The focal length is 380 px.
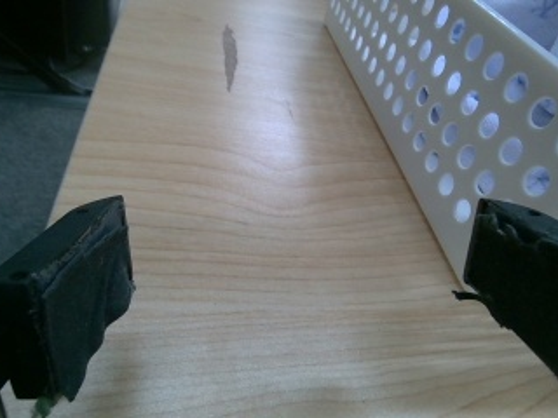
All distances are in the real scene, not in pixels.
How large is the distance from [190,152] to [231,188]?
0.092 feet

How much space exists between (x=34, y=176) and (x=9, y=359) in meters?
1.05

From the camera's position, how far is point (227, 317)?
124mm

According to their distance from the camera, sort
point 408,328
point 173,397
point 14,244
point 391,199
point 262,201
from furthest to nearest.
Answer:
point 14,244 > point 391,199 > point 262,201 > point 408,328 > point 173,397

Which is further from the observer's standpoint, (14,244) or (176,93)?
(14,244)

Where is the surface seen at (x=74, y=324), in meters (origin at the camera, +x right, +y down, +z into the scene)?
(-0.037, 0.021, 0.066)

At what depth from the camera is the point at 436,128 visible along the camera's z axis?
0.561 ft

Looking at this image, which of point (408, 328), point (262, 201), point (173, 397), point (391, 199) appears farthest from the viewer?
point (391, 199)

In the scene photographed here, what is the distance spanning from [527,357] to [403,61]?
0.14 meters

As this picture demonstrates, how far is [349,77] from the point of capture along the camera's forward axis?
26.5 cm

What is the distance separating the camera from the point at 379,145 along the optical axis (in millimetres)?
215

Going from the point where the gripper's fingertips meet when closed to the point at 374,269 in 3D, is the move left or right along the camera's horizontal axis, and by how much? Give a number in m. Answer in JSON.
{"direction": "right", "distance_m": 0.033}

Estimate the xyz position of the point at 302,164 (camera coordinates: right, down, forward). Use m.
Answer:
(0.011, -0.022, 0.187)

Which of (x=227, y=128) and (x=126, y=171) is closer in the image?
(x=126, y=171)

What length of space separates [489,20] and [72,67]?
1.41 m

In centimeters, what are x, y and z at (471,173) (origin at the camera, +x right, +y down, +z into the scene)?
(7.4, -1.4, 15.0)

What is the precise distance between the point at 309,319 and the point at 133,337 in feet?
0.19

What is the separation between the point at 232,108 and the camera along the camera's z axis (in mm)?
205

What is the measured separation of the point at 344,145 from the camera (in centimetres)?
20.8

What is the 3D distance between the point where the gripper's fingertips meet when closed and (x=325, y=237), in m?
0.05

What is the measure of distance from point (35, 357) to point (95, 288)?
17 mm

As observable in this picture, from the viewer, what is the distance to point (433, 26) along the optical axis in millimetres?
173

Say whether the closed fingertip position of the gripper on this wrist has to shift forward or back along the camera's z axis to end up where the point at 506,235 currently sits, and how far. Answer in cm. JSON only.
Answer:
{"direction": "back", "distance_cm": 2.8}

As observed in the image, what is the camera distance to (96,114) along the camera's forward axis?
0.578ft

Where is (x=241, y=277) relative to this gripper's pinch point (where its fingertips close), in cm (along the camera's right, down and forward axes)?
(-1.8, 2.3, 2.3)

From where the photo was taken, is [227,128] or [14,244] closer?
[227,128]

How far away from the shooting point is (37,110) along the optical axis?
1089mm
